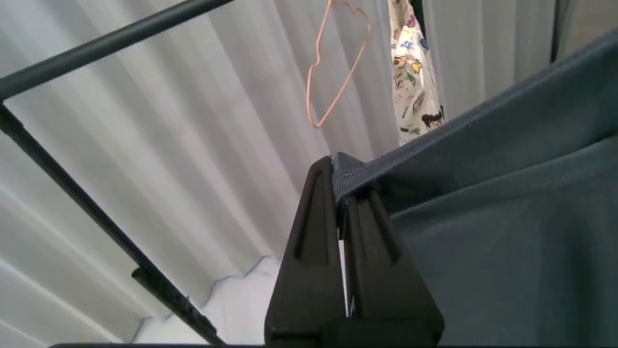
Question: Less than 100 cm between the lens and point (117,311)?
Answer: no

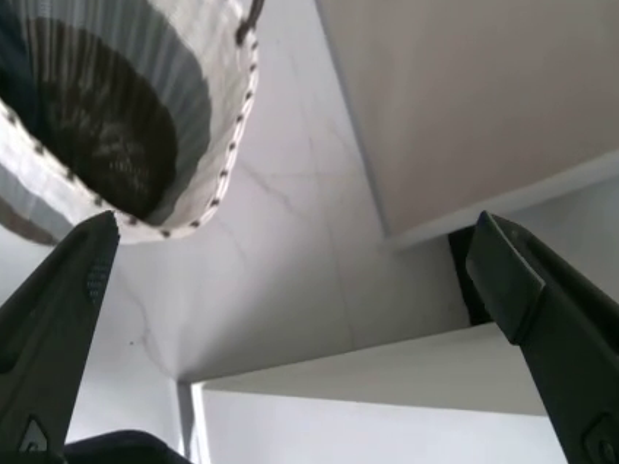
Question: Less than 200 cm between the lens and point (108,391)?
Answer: yes

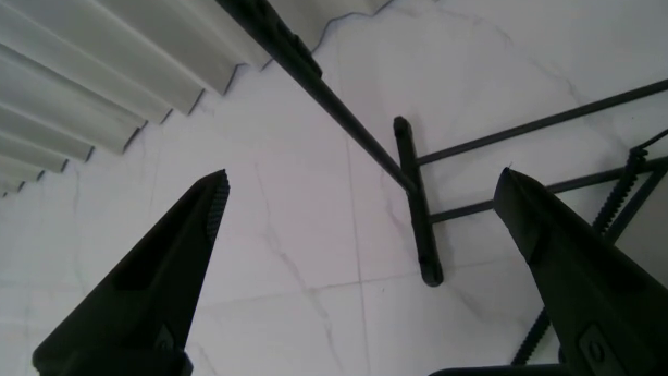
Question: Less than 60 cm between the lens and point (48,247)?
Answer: no

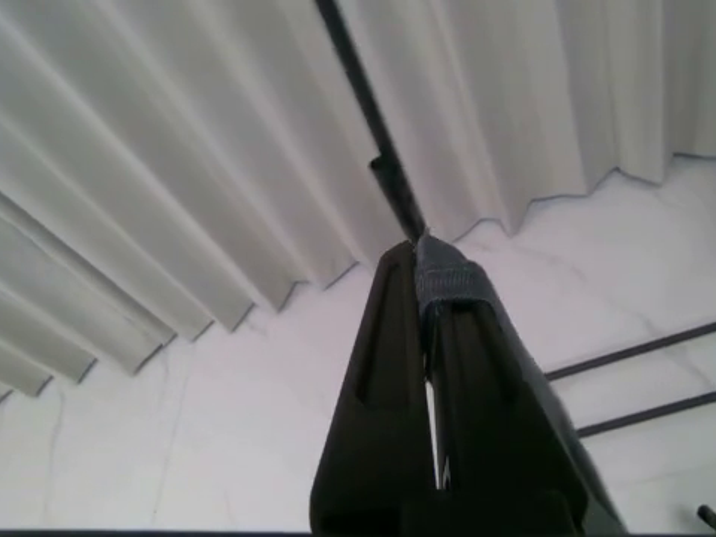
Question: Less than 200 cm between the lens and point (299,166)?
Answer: yes

